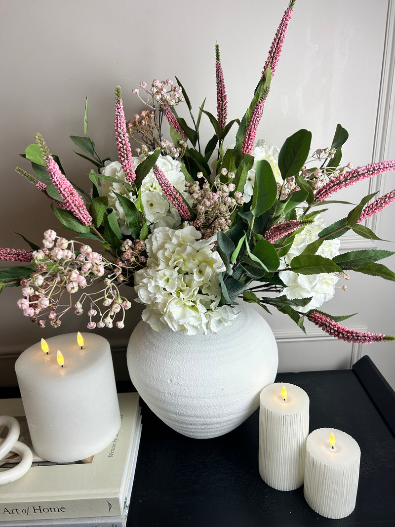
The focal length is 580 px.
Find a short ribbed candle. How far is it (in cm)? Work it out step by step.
Position in the image: (283, 436)
Edge pixels: (282, 490), (285, 384)
Span in pixels = √((285 - 282)² + (490 - 384)²) = 106 px
Physical span ≈ 16.0 cm
Distance from the camera = focal length × physical span / span in pixels = 580 × 16.0 / 106 = 87.5 cm
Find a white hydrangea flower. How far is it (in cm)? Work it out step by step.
Position in the image: (181, 282)
Edge pixels: (165, 227), (196, 332)
Span in pixels = √((196 - 165)² + (332 - 227)²) = 109 px
Physical span ≈ 15.2 cm
Distance from the camera = focal length × physical span / span in pixels = 580 × 15.2 / 109 = 80.9 cm
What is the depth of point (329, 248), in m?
0.857
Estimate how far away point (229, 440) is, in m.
0.994
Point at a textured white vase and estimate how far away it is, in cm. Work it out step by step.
Position in the image: (204, 373)
Edge pixels: (135, 385), (277, 360)
Span in pixels = √((277 - 135)² + (385 - 360)²) = 144 px
Physical span ≈ 22.1 cm
Distance from the camera = focal length × physical span / span in pixels = 580 × 22.1 / 144 = 89.0 cm
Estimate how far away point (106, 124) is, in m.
1.065
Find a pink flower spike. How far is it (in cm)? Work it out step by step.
Position in the image: (123, 139)
Edge pixels: (117, 86), (129, 182)
Span in pixels = √((129 - 117)² + (182 - 86)²) = 97 px
Physical span ≈ 12.4 cm
Distance from the camera = focal length × physical span / span in pixels = 580 × 12.4 / 97 = 74.1 cm
